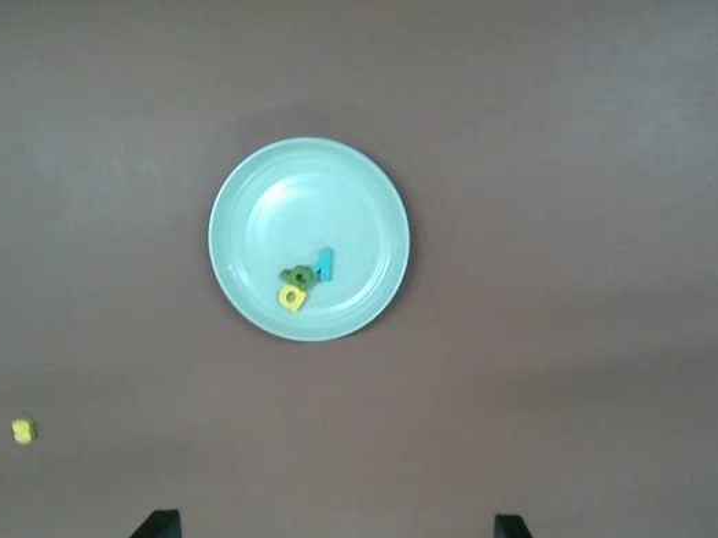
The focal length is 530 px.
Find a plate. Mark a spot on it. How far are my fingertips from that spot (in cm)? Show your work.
Where the fingertips would meet: at (342, 526), depth ≈ 16.4 cm
Plate: at (306, 196), depth ≈ 53.2 cm
Forward = object depth − fingertip depth = 53.2 − 16.4 = 36.8 cm
Right of the fingertips ≈ -6.1 cm
Down from the fingertips ≈ -19.6 cm
Straight-line distance = √(forward² + right² + down²) = √(36.8² + (-6.1)² + (-19.6)²) = 42.1 cm
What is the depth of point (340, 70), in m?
0.510
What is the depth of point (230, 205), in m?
0.524
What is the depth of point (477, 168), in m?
0.528
